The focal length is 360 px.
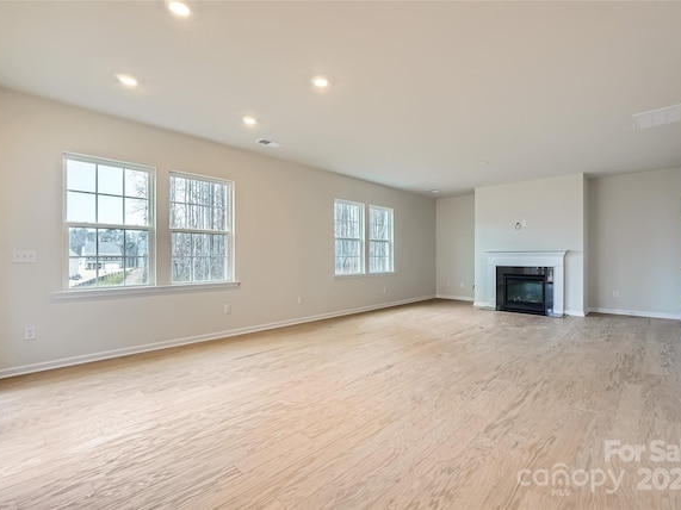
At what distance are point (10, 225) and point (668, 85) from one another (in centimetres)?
600

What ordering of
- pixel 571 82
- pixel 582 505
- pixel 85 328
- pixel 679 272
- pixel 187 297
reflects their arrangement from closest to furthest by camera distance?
pixel 582 505 < pixel 571 82 < pixel 85 328 < pixel 187 297 < pixel 679 272

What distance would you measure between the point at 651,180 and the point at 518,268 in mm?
2599

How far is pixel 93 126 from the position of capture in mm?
3787

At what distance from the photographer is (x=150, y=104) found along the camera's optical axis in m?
3.57

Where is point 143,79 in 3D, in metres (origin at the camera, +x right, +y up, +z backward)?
(-1.68, 1.50, -3.08)

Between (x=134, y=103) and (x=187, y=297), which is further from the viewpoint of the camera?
(x=187, y=297)

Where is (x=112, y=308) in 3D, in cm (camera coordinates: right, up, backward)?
(-245, -57, -389)

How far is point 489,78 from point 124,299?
4.24 meters

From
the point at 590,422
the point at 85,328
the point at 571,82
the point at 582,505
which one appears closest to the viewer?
the point at 582,505

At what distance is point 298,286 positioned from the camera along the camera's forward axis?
5749 mm

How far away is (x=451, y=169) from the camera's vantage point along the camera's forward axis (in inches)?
239

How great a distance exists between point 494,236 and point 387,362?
4.79 m

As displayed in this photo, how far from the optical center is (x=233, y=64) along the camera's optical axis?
2.84 m

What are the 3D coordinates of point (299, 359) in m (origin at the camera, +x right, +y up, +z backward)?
(-0.43, -1.11, -3.81)

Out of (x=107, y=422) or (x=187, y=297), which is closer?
(x=107, y=422)

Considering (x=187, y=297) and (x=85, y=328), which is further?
(x=187, y=297)

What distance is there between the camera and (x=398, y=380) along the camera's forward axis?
315 centimetres

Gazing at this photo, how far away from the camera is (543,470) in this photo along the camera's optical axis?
1.85 meters

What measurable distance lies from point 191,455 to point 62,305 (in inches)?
100

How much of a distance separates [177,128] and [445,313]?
5183 millimetres

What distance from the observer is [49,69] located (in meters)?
2.95

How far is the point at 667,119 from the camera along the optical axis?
12.3 ft
